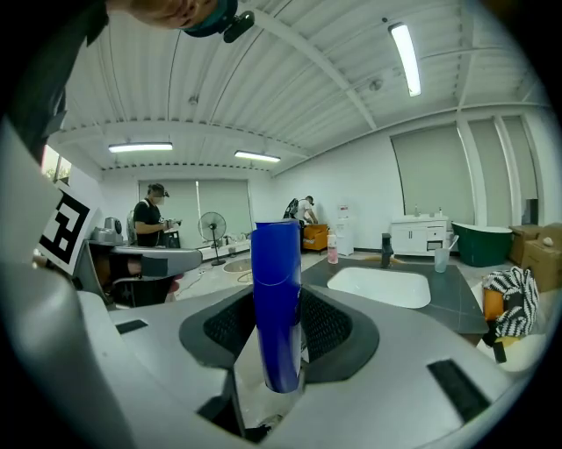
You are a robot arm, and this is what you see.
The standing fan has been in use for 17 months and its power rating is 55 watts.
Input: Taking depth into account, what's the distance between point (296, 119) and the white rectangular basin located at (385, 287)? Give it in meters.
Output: Straight line: 2.75 m.
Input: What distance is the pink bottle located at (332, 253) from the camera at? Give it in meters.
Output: Estimated at 0.78 m.
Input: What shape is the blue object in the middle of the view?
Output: A cylinder
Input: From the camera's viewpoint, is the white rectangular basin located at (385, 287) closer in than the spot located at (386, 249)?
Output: yes
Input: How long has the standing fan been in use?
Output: 17 months
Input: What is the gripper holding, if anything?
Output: A blue cylindrical object
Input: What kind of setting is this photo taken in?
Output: It is a large indoor room with white walls, a ribbed white ceiling and strip lights.
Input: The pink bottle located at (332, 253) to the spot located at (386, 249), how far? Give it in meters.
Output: They're about 0.32 m apart.
